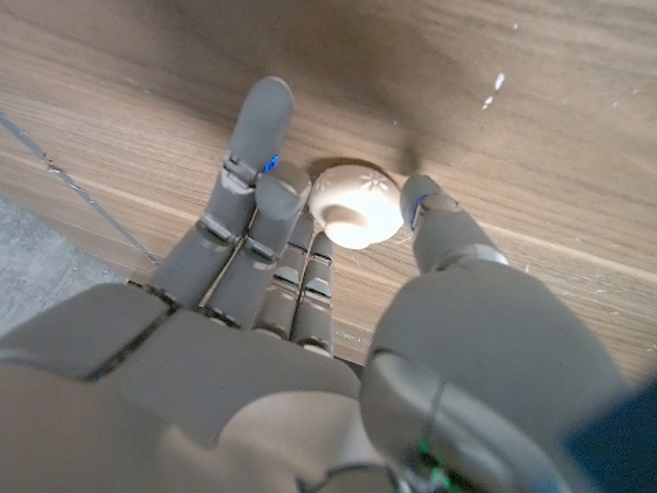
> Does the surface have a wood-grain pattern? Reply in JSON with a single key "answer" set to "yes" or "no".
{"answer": "yes"}
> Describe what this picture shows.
A grey robotic hand reaches toward a small, round, cream-coloured object with a knob on a wood-grain surface.
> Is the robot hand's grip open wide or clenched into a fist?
The hand is not clenched into a fist; its fingers and thumb are spread apart.
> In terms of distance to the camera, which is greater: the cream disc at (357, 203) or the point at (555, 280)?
It would be the point at (555, 280).
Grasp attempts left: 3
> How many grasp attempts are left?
3 grasp attempts
